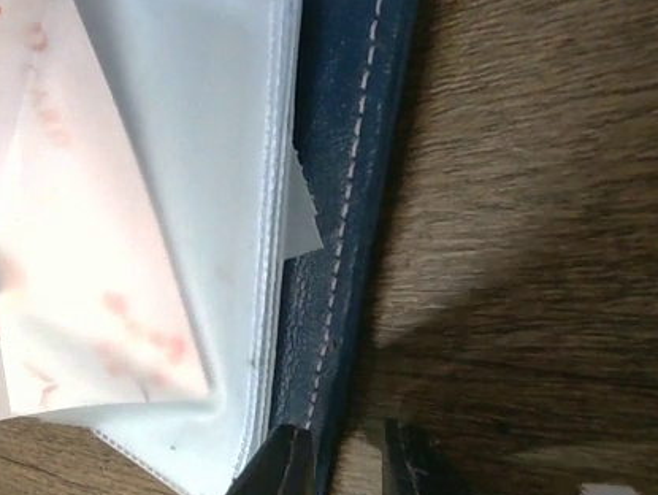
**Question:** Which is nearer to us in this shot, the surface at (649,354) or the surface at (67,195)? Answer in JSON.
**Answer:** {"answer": "surface at (649,354)"}

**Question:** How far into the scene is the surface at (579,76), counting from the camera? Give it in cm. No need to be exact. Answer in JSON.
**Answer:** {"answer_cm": 7}

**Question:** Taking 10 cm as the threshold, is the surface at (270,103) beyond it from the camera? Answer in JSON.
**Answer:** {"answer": false}

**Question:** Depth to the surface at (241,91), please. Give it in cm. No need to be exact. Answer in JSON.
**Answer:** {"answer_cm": 8}

